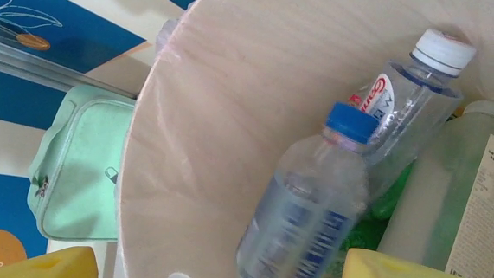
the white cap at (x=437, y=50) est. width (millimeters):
21
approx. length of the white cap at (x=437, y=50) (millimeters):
31
